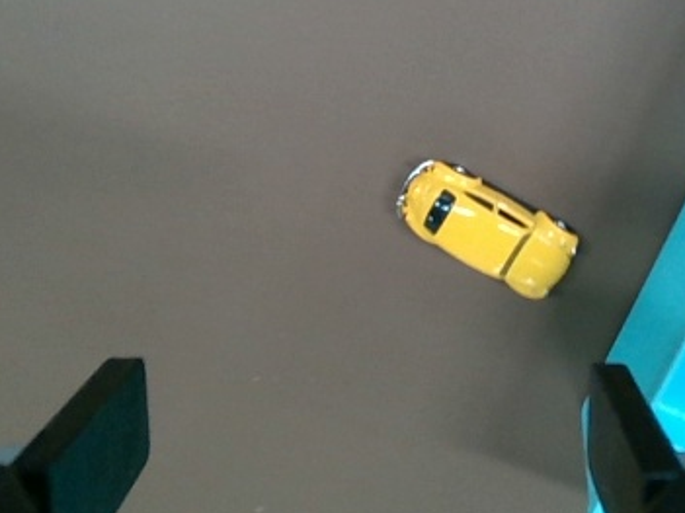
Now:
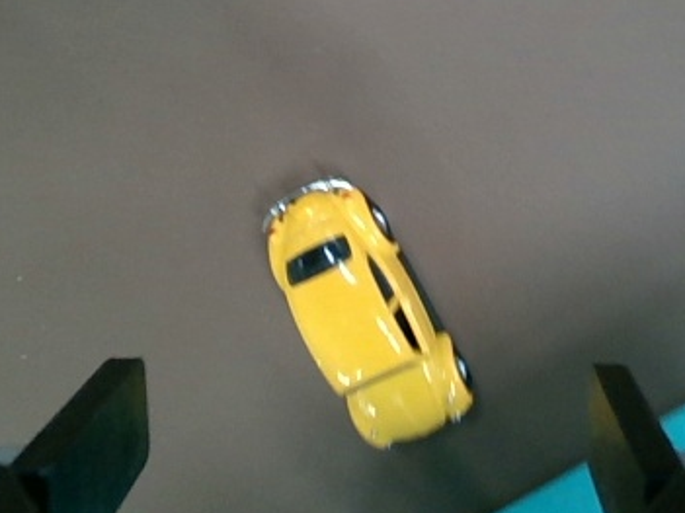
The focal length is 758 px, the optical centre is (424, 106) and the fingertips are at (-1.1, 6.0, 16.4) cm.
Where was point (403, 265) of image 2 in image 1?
[488, 187]
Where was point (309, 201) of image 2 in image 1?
[414, 185]
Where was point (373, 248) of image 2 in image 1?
[466, 187]
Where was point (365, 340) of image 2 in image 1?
[495, 240]
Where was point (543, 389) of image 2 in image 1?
[615, 206]
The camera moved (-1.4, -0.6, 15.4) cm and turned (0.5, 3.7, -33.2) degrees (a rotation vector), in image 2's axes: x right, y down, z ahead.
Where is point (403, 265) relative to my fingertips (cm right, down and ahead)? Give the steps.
In image 1: (488, 187)
Lens distortion: small
Corrected for the turn = (488, 187) rotated by (-0.5, -3.7, 33.2) degrees = (385, 201)
Parallax in y = 201 - 265 = -64 px
Pixels from centre = 201 - 106 = 95 px
Depth = (focal length * move down - pixels from centre * move ahead) / parallax = (758 * (-0.6) - 95 * 15.4) / (-64) = (-454.8 - 1463) / (-64) = -1917.8 / (-64) = 30.0 cm
Right of the camera = (x - centre x) * depth / focal length = (403 - 424) * 30.0 / 758 = -0.8 cm
Down from the camera = (y - centre y) * depth / focal length = (265 - 106) * 30.0 / 758 = 6.3 cm
Offset = (right, down, depth) - fingertips = (-0.8, 6.3, 30.0) - (-1.1, 6.0, 16.4) = (0.3, 0.3, 13.6) cm
Between the fingers? no
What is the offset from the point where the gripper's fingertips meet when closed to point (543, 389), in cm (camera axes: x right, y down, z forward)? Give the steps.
In image 1: (615, 206)
Lens distortion: small
Corrected for the turn = (615, 206) rotated by (-0.5, -3.7, 33.2) degrees = (480, 285)
Parallax in y = 285 - 389 = -104 px
Pixels from centre = 285 - 106 = 179 px
Depth = (focal length * move down - pixels from centre * move ahead) / parallax = (758 * (-0.6) - 179 * 15.4) / (-104) = (-454.8 - 2756.6) / (-104) = -3211.4 / (-104) = 30.9 cm
Right of the camera = (x - centre x) * depth / focal length = (543 - 424) * 30.9 / 758 = 4.9 cm
Down from the camera = (y - centre y) * depth / focal length = (389 - 106) * 30.9 / 758 = 11.5 cm
Offset = (right, down, depth) - fingertips = (4.9, 11.5, 30.9) - (-1.1, 6.0, 16.4) = (6.0, 5.5, 14.5) cm
Between the fingers? no
